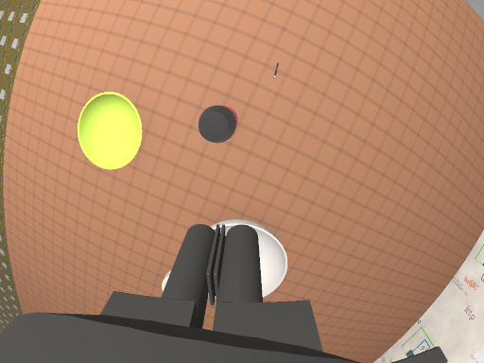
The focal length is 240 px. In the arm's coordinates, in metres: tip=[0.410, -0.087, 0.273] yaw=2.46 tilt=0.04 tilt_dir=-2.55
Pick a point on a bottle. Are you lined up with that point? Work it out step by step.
Bottle: at (217, 123)
Spot straight below the gripper: (237, 142)
Error right in the picture: about -0.016 m
Error up in the picture: about 0.034 m
Picture right, in the arm's axes = (cos(yaw), sin(yaw)) = (cos(2.46), sin(2.46)) = (-0.777, 0.630)
Picture up, in the arm's axes = (-sin(yaw), cos(yaw)) = (-0.630, -0.777)
Move = error right * picture right + error up * picture up = -0.016 * (-0.777, 0.630) + 0.034 * (-0.630, -0.777) = (-0.009, -0.036) m
Target = tip + move = (0.410, -0.087) + (-0.009, -0.036) = (0.401, -0.123) m
Distance to move = sqrt((-0.009)^2 + (-0.036)^2) = 0.037 m
Lined up (within 0.02 m)? 0.037 >= 0.02, so no
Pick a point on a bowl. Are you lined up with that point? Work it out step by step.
Bowl: at (110, 130)
Spot straight below the gripper: (237, 142)
Error right in the picture: about -0.199 m
Error up in the picture: about 0.026 m
Picture right, in the arm's axes = (cos(yaw), sin(yaw)) = (cos(2.46), sin(2.46)) = (-0.777, 0.630)
Picture up, in the arm's axes = (-sin(yaw), cos(yaw)) = (-0.630, -0.777)
Move = error right * picture right + error up * picture up = -0.199 * (-0.777, 0.630) + 0.026 * (-0.630, -0.777) = (0.138, -0.146) m
Target = tip + move = (0.410, -0.087) + (0.138, -0.146) = (0.548, -0.233) m
Distance to move = sqrt(0.138^2 + (-0.146)^2) = 0.201 m
Lined up (within 0.02 m)? 0.201 >= 0.02, so no
